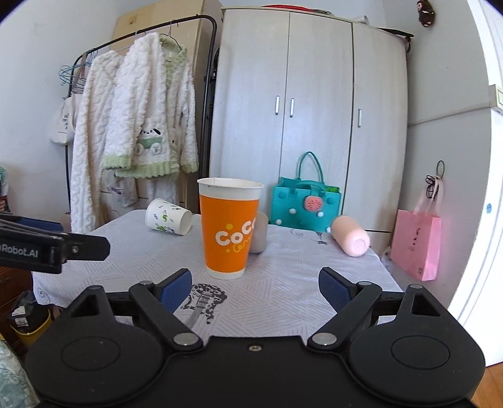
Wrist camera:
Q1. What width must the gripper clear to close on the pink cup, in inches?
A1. 2.3 inches.

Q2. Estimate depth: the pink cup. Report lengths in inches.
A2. 16.9 inches.

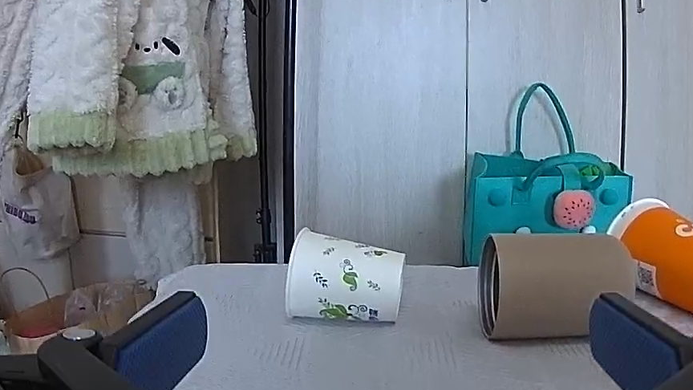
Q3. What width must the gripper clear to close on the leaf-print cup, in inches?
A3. 2.3 inches.

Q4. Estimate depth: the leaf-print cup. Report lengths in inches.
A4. 16.5 inches.

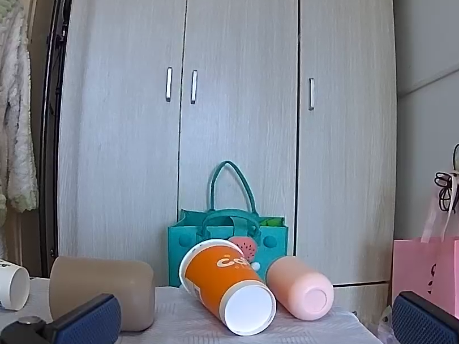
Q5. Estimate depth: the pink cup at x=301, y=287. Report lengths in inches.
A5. 18.9 inches.

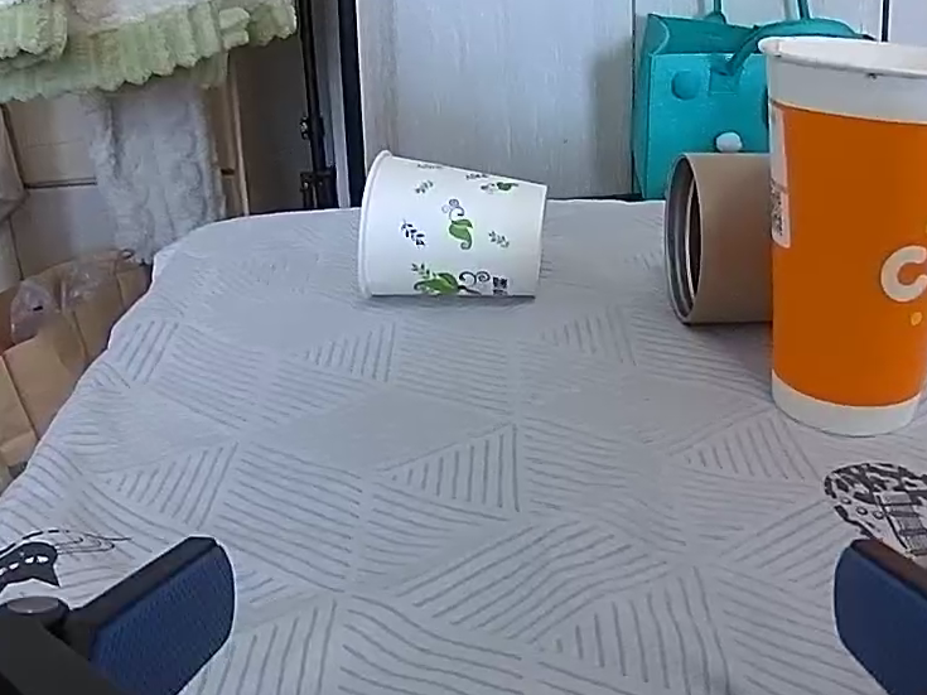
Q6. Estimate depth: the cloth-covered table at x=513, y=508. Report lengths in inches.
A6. 11.5 inches.

